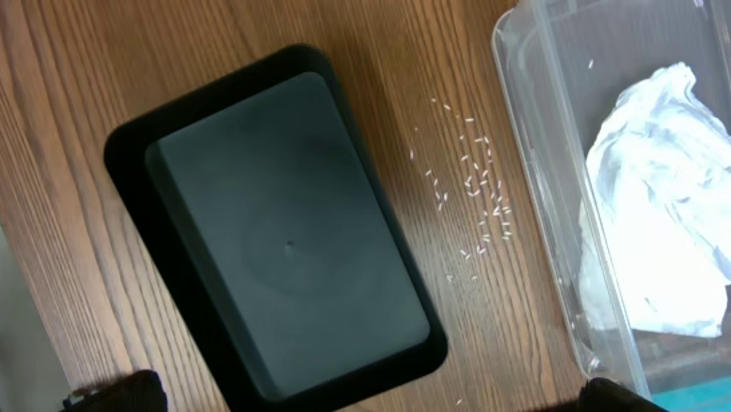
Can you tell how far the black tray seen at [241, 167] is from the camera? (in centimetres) 36.4 centimetres
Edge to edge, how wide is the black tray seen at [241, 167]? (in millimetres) 191 millimetres
